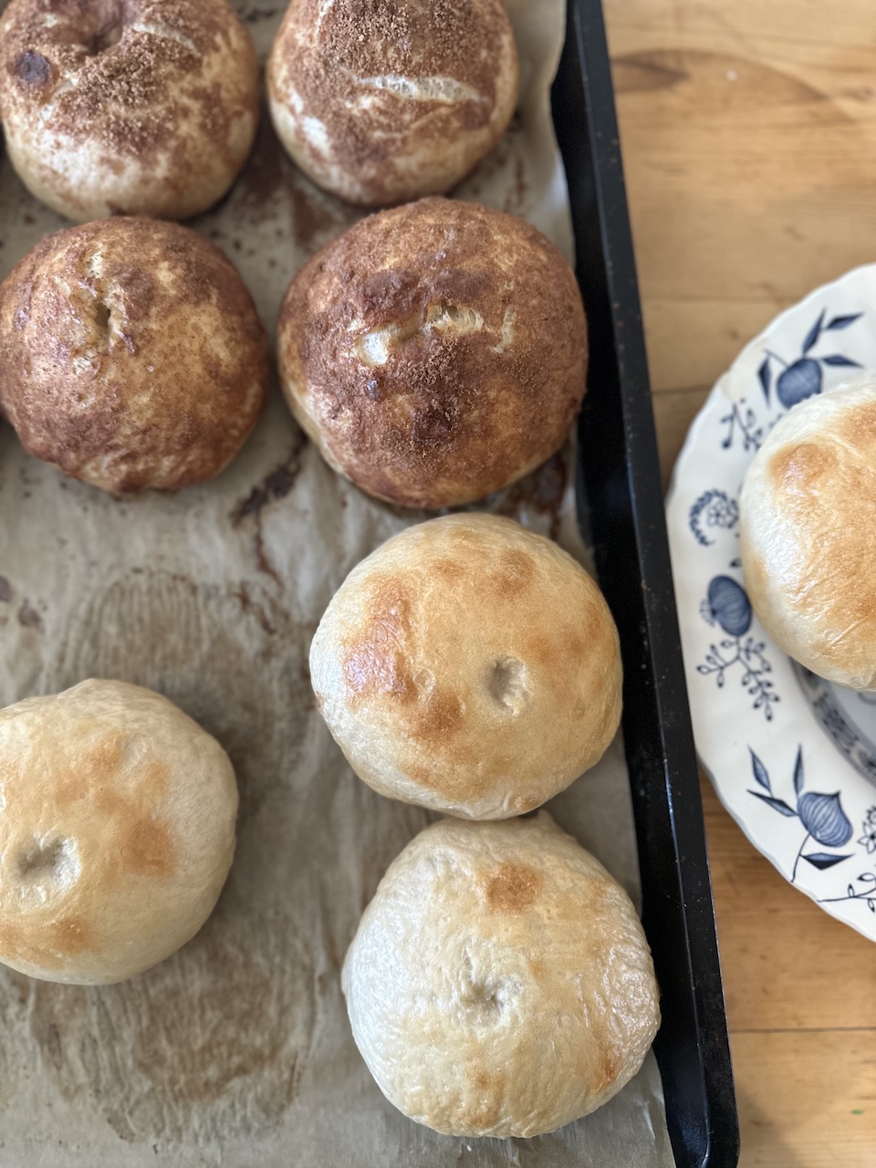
<question>How much is the width of the golden brown bun at [499, 980]? (in m)</question>
<answer>0.100</answer>
